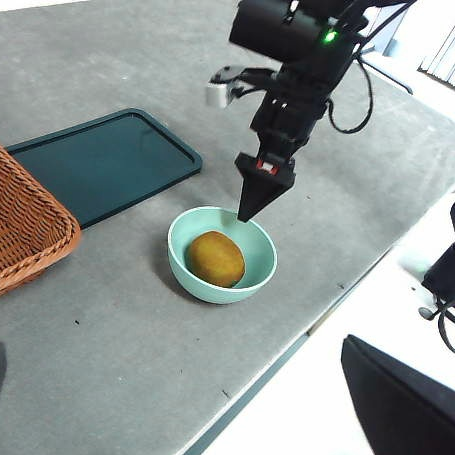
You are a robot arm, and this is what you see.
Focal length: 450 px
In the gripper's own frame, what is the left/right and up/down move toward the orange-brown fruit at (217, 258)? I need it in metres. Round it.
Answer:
It's 0.04 m to the right and 0.12 m down in the gripper's frame.
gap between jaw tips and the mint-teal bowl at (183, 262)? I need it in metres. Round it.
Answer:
That's about 0.39 m.
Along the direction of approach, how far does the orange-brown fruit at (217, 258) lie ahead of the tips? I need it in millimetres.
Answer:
Approx. 341 mm.
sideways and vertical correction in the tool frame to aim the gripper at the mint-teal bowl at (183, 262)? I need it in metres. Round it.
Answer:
Aligning the claw with the mint-teal bowl at (183, 262) in the tool frame takes 0.01 m to the right and 0.13 m down.
